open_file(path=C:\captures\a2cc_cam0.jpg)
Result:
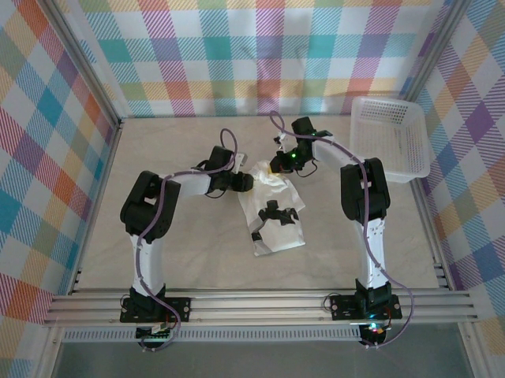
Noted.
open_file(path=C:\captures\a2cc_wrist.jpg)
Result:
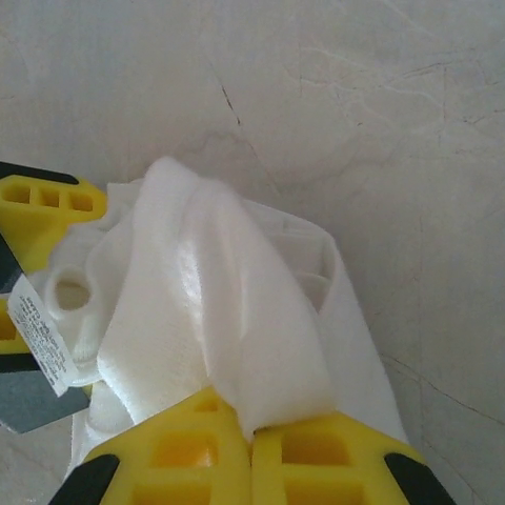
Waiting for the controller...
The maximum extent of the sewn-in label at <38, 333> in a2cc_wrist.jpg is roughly 3 centimeters.
